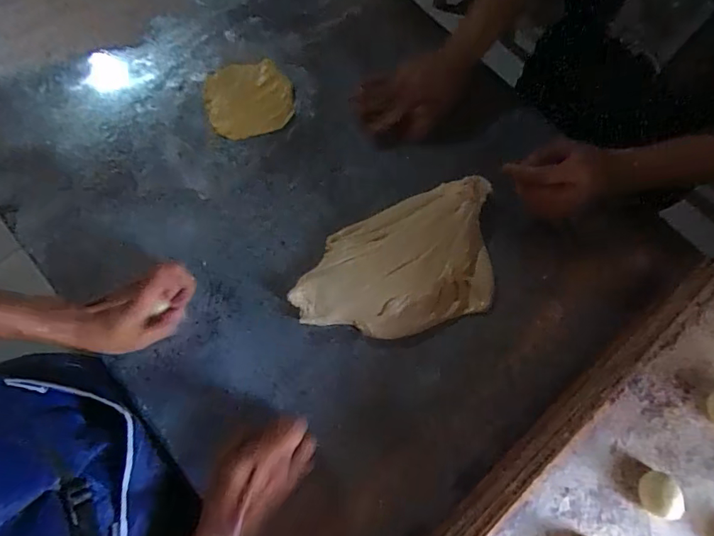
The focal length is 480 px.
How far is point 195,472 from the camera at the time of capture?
0.503 m

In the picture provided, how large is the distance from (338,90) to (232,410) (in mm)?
438

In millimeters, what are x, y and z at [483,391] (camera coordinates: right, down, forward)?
(142, 138, 536)

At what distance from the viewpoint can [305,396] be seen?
1.740 feet

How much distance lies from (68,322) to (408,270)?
359 millimetres

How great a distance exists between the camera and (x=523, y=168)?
54.0 cm

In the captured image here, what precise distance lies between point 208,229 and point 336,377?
0.788ft

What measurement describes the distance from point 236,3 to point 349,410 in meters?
0.620

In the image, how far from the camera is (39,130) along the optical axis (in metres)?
0.648

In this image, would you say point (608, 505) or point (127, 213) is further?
point (127, 213)

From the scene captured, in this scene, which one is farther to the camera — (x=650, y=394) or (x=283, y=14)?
(x=283, y=14)

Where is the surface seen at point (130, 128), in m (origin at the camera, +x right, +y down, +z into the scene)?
(-0.305, -0.188, 0.643)

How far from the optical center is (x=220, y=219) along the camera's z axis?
1.961 ft

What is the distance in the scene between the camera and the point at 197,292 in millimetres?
562

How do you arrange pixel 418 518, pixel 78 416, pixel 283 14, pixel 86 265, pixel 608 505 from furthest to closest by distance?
pixel 283 14 > pixel 86 265 > pixel 418 518 > pixel 78 416 > pixel 608 505

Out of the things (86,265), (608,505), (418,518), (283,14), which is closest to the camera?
(608,505)

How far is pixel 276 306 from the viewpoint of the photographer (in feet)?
1.837

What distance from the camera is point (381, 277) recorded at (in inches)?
21.13

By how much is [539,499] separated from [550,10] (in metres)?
0.540

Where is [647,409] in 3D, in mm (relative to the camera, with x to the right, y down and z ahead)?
(249, 121, 410)

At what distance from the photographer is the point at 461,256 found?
550mm

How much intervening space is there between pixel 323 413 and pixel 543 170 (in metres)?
0.364

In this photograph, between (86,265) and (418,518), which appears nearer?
(418,518)
